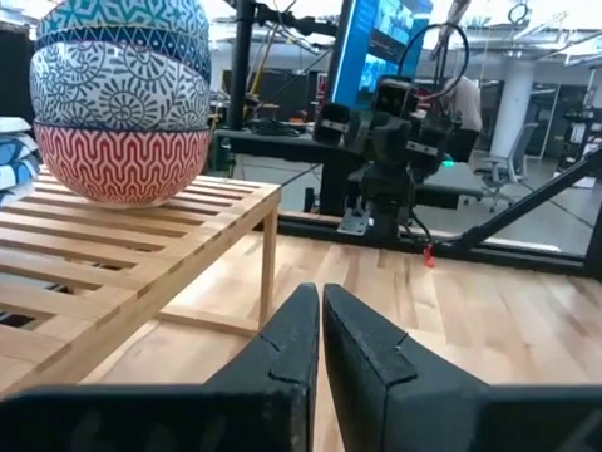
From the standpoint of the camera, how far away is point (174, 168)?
268 millimetres

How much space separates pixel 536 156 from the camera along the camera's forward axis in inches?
183.95

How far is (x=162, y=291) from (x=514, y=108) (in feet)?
17.13

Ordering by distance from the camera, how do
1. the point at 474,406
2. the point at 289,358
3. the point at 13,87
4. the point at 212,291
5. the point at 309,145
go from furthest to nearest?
the point at 13,87 > the point at 309,145 > the point at 212,291 > the point at 289,358 > the point at 474,406

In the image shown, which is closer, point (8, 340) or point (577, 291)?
point (8, 340)

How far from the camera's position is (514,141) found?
15.387 ft

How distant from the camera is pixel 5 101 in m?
4.38

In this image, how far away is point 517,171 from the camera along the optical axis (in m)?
4.76

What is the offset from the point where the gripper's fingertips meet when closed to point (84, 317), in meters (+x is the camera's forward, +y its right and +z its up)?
(0.035, -0.085, -0.013)

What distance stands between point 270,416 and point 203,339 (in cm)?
42.0

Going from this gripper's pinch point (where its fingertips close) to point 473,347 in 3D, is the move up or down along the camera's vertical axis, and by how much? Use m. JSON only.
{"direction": "down", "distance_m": 0.116}

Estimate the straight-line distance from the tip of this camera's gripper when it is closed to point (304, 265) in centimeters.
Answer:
54.1

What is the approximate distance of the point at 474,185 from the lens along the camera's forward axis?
3.863 feet

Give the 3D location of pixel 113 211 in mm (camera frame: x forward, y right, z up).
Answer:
(272, -129, 10)

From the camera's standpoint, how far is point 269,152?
123.4 centimetres

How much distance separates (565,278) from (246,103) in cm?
103.6

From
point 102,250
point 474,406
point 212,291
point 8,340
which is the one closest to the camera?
point 474,406

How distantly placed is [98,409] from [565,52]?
215.89 inches

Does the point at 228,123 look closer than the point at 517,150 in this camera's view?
Yes

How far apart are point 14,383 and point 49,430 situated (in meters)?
0.10

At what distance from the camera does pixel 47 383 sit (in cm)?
12.1

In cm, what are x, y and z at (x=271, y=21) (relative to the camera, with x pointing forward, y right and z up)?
(129.3, -9.6, 64.9)

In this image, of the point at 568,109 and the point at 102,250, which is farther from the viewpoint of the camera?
the point at 568,109

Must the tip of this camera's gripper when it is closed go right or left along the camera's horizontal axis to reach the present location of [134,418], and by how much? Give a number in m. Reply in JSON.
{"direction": "left", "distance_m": 0.020}

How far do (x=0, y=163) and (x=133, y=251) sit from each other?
0.282ft

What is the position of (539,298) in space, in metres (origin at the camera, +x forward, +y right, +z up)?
(0.611, 0.352, -0.107)

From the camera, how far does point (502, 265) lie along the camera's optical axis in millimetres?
728
